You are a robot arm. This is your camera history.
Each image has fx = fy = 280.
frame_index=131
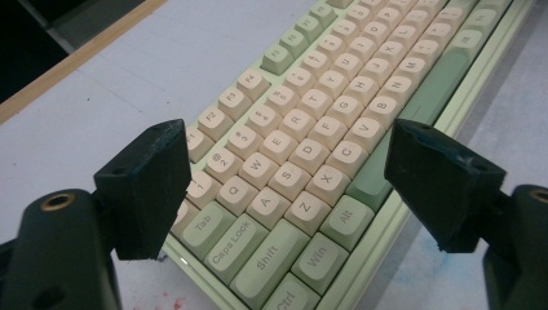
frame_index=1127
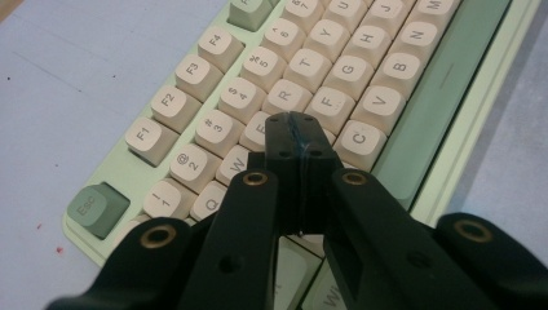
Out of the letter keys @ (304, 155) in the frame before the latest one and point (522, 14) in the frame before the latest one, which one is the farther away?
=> point (522, 14) in the frame before the latest one
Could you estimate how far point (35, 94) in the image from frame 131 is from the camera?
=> approx. 359 mm
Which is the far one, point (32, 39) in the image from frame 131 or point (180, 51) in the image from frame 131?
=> point (32, 39) in the image from frame 131
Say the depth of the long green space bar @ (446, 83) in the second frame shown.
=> approx. 112 mm
